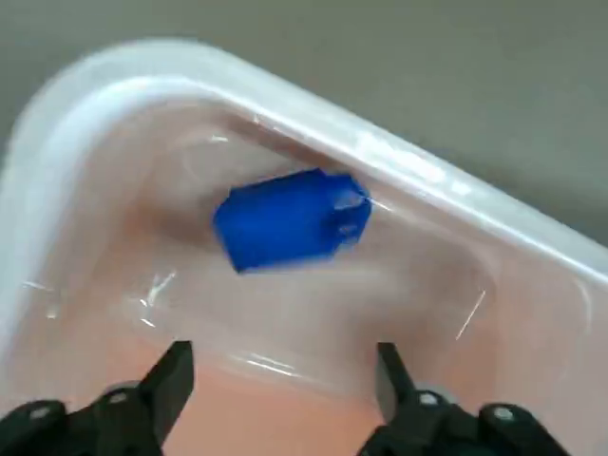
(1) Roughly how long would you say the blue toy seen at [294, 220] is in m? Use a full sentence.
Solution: The real-world length of the blue toy seen at [294, 220] comes to approximately 0.111 meters.
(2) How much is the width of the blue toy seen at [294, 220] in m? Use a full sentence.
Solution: From the image, the width of the blue toy seen at [294, 220] is estimated at 0.061 meters.
